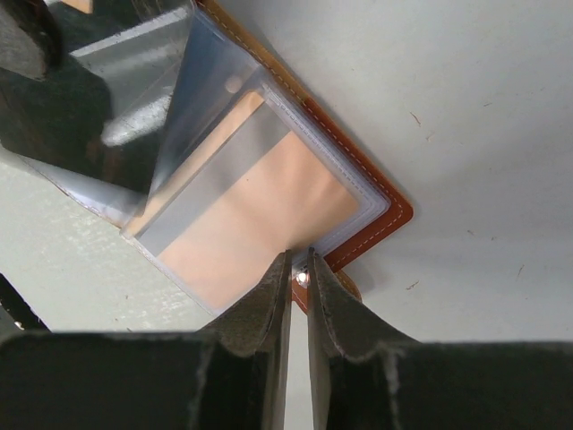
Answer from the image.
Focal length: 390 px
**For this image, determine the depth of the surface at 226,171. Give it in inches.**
Maybe 5.5 in.

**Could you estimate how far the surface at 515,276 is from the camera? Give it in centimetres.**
The camera is 14.7 cm from the surface at 515,276.

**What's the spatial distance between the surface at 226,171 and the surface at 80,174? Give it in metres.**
Roughly 0.049 m in a straight line.

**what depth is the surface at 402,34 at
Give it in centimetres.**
About 11.6 cm from the camera.

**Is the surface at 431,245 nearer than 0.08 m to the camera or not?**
no

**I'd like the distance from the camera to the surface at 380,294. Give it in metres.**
0.165 m or so.

